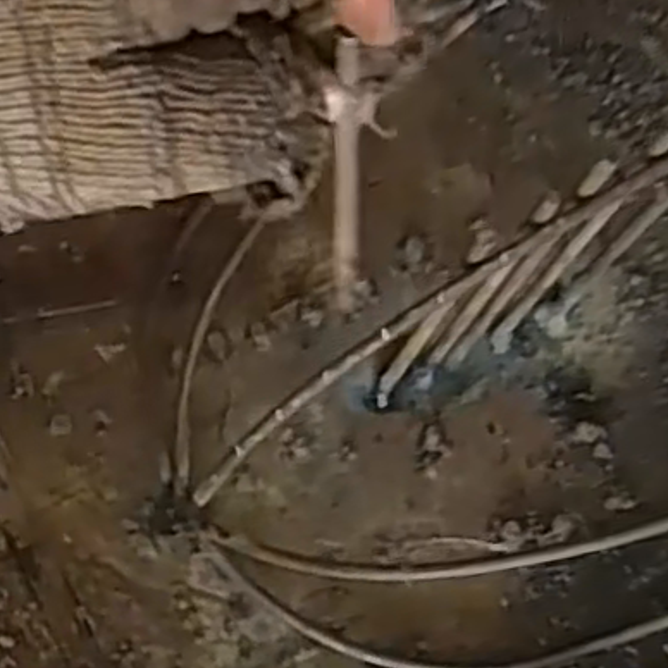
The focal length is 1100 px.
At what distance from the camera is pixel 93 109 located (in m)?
0.257

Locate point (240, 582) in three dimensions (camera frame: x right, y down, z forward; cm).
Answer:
(-3.3, 8.9, 38.9)

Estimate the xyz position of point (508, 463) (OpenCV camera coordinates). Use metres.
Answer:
(0.065, 0.051, 0.434)

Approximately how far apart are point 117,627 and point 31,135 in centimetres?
18.5

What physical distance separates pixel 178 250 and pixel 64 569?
5.19 inches

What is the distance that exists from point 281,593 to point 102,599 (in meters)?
0.065

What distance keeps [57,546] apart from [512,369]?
0.191m

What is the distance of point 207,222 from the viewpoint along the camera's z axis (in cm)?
43.4

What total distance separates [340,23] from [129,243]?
18.1 cm

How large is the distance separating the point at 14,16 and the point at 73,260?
0.595 feet

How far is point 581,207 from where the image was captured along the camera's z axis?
348 mm

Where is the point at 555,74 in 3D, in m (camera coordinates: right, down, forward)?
(0.091, -0.107, 0.514)

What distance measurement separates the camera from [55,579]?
1.214 feet

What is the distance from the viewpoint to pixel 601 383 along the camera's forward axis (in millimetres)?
457

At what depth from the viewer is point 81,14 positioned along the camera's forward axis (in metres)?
0.250

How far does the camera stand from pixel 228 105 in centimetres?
26.5

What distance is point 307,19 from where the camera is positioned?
0.272 metres

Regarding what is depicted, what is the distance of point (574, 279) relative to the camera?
446mm
